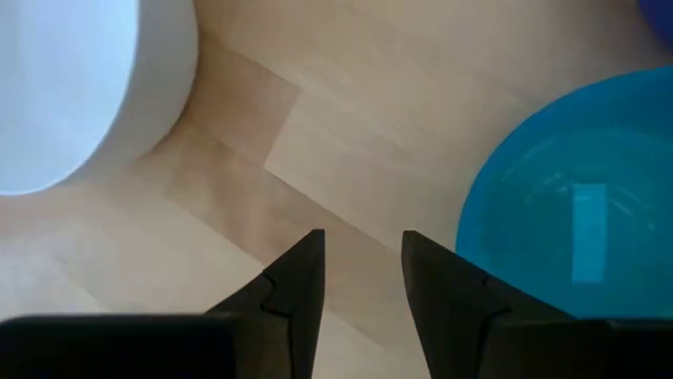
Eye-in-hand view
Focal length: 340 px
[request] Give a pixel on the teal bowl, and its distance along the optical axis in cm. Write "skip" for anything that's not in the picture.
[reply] [568, 242], 15.2 centimetres
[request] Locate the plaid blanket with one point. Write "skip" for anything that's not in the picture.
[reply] skip
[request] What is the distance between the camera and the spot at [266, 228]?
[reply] approx. 19.1 centimetres
